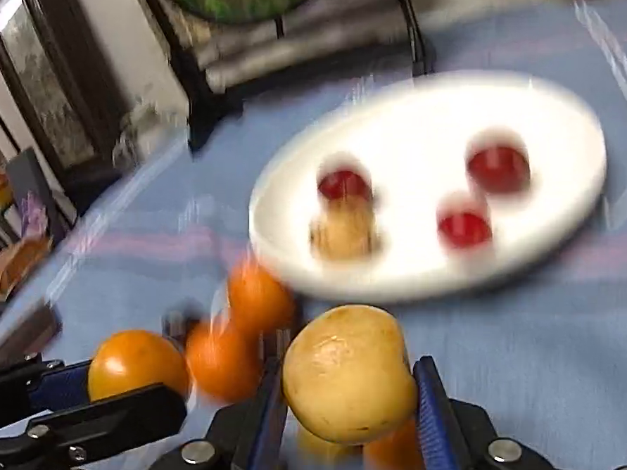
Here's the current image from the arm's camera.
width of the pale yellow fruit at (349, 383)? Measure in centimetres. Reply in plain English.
I'd put it at 3.3 cm.
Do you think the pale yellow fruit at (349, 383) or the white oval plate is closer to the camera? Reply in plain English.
The pale yellow fruit, by the look of it.
